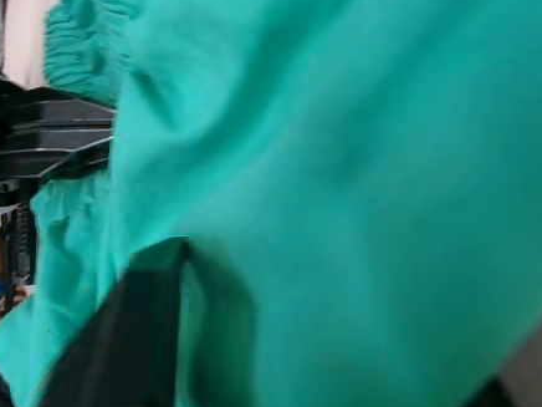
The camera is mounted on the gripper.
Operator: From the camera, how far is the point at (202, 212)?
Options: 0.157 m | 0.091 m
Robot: 0.091 m
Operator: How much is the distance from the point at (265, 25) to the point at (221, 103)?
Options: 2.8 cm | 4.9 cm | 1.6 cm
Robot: 1.6 cm
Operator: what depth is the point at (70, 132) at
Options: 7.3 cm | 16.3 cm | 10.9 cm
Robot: 16.3 cm
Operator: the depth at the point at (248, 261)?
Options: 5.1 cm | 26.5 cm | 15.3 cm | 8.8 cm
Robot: 8.8 cm
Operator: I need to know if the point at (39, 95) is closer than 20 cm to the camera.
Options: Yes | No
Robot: Yes
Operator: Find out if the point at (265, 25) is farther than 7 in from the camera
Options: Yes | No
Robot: No
